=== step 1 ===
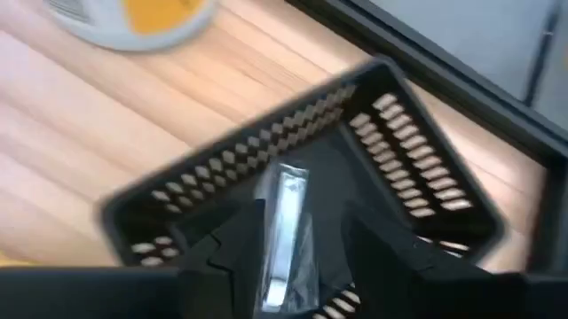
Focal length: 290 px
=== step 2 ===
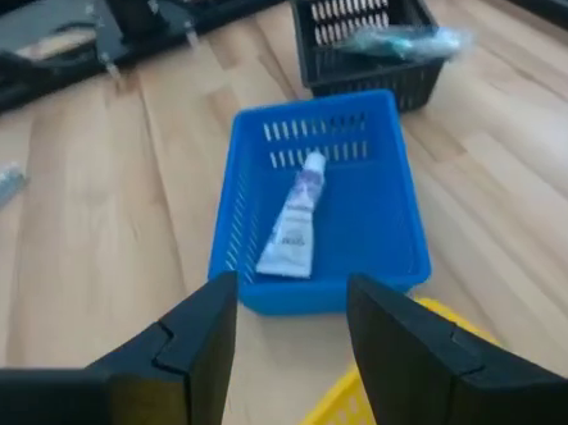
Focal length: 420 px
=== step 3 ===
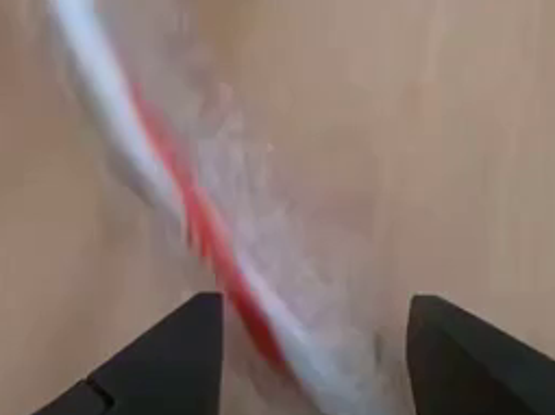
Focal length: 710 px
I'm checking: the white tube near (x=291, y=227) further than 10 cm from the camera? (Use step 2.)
yes
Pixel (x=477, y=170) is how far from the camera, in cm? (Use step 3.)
12.5 cm
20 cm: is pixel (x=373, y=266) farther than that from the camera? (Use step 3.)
no
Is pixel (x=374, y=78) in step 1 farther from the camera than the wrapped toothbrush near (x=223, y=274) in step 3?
yes
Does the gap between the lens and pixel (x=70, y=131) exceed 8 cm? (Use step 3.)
yes
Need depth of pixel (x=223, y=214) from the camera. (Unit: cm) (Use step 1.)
16.7 cm
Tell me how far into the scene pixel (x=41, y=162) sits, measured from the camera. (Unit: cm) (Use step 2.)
42.0 cm
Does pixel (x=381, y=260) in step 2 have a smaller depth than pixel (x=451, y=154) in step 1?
no
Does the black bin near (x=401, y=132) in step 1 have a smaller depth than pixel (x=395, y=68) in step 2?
yes
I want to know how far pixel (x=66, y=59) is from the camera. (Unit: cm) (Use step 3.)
13.8 cm
